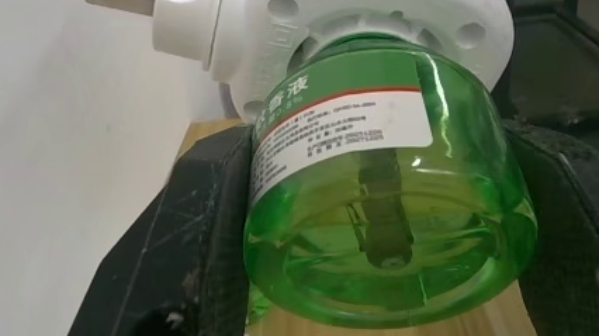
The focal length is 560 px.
**Question:** In the real world, how wide is the translucent green liquid bottle located at 398,184? Tell me briefly.
**Answer:** Just about 0.037 m.

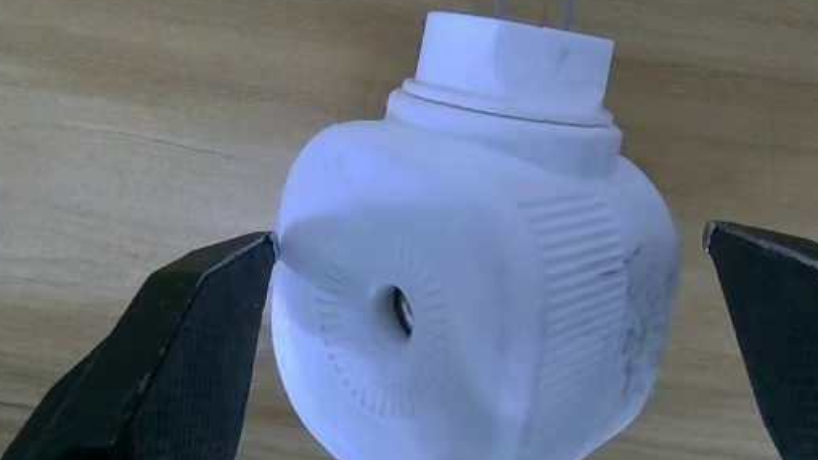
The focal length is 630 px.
**Question:** In the real world, how wide is the small white cap located at 481,63? Tell me briefly.
**Answer:** Just about 0.012 m.

